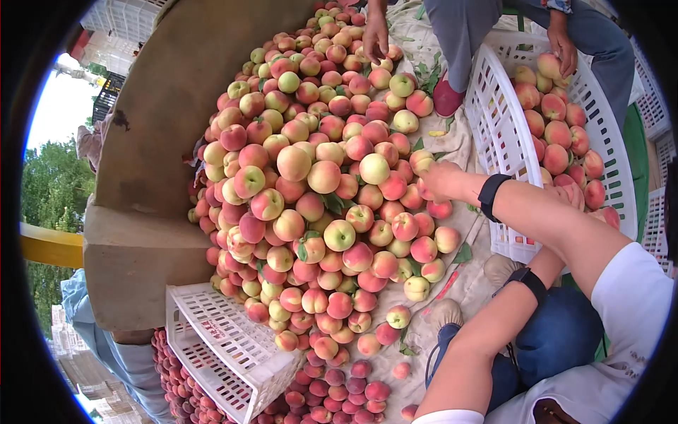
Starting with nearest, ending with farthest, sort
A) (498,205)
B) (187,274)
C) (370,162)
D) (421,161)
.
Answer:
(498,205)
(370,162)
(421,161)
(187,274)

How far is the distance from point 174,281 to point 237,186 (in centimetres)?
53.3

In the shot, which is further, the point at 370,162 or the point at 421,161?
the point at 421,161

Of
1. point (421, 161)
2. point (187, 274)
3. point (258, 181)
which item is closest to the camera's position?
point (258, 181)

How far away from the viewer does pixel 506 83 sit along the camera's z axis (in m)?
0.261

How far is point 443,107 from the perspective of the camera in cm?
56.7

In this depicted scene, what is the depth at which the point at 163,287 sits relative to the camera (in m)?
0.529

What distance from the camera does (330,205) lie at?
51.8 centimetres

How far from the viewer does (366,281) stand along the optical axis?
565 millimetres

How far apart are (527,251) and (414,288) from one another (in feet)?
0.981

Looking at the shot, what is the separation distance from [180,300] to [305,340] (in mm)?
468

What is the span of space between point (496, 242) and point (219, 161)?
76.6 centimetres

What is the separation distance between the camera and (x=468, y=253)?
0.534 meters

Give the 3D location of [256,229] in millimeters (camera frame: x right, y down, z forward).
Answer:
(-210, 38, 448)

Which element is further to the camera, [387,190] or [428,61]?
[428,61]

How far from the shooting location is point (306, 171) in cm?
44.9

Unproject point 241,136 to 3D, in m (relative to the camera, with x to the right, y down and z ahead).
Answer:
(-0.262, -0.179, 0.446)

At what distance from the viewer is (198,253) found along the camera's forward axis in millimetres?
663

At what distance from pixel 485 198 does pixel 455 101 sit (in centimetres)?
47.6

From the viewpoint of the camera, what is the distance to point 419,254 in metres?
0.517

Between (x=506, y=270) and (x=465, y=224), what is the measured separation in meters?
0.182

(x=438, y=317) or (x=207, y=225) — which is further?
(x=207, y=225)

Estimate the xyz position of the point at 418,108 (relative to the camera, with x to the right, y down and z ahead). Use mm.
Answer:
(197, -305, 569)
